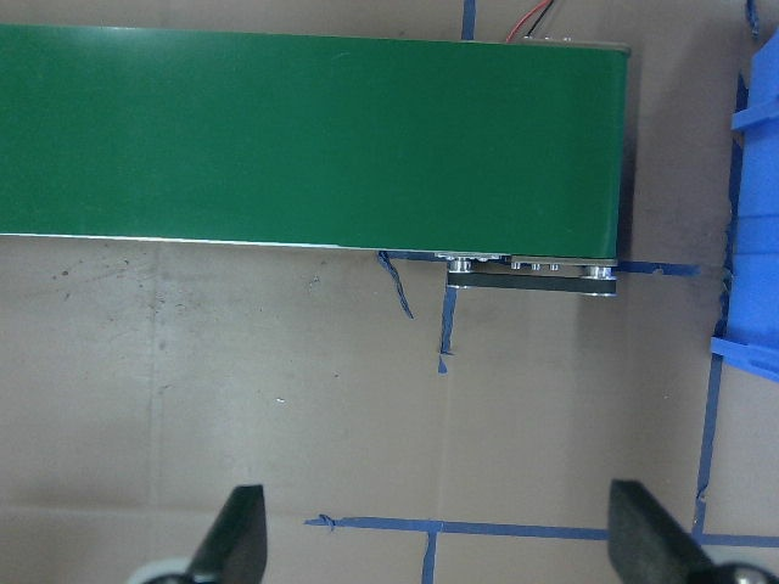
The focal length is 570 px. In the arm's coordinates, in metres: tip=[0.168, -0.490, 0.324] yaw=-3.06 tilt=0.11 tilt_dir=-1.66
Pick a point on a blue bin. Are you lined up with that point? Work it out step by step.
Blue bin: at (747, 347)
Going straight down, the gripper lands at: (400, 356)
Gap right in the image ≈ 0.270 m
Gap up in the image ≈ 0.008 m
Image right, in the arm's axes = (cos(yaw), sin(yaw)) = (cos(-3.06), sin(-3.06)) = (-0.997, -0.082)
Image up, in the arm's axes = (-sin(yaw), cos(yaw)) = (0.082, -0.997)
Move = gap right · image right + gap up · image up = 0.270 · (-0.997, -0.082) + 0.008 · (0.082, -0.997) = (-0.269, -0.030) m
New position = tip + move = (0.168, -0.490) + (-0.269, -0.030) = (-0.101, -0.520) m
Distance to move = √((-0.269)² + (-0.030)²) = 0.271 m
Lined up (within 0.02 m)? 0.271 ≥ 0.02, so no
